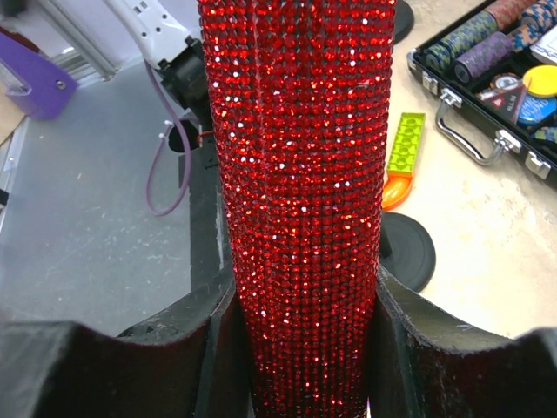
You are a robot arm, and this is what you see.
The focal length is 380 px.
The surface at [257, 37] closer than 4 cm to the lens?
No
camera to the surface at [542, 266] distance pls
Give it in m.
About 0.365 m.
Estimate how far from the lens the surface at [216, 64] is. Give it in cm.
I'd estimate 7.2 cm.
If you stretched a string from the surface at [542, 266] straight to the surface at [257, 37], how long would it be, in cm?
It's about 41.9 cm.
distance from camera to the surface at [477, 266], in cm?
39.1 cm, roughly.
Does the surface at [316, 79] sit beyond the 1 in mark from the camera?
Yes
